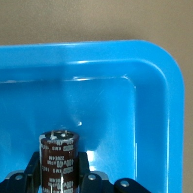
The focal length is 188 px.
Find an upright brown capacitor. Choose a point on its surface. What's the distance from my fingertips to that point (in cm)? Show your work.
Where the fingertips would meet: pixel (59, 169), depth ~ 16.4 cm
Upright brown capacitor: pixel (58, 166), depth ~ 12.7 cm
Forward = object depth - fingertip depth = 12.7 - 16.4 = -3.7 cm
Right of the fingertips ~ 0.2 cm
Down from the fingertips ~ -1.6 cm
Total distance = sqrt(forward**2 + right**2 + down**2) = sqrt((-3.7)**2 + 0.2**2 + (-1.6)**2) = 4.0 cm
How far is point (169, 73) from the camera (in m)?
0.127
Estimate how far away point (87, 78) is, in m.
0.153
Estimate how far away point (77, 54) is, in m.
0.118
